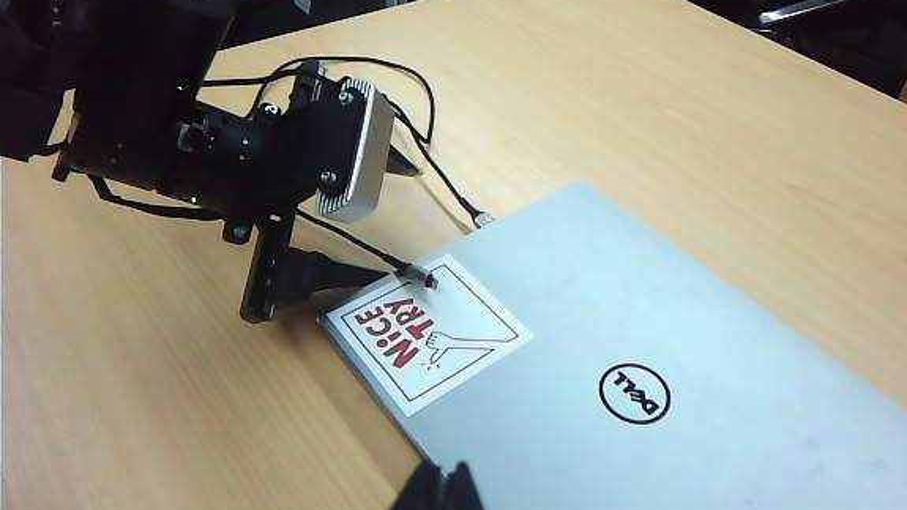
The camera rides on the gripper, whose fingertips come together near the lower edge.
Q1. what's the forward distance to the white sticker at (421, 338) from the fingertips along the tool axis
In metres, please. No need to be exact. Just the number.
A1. 0.26

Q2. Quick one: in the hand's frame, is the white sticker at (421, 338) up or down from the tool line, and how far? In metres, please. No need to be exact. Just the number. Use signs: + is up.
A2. -0.20

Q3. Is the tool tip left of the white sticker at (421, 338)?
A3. No

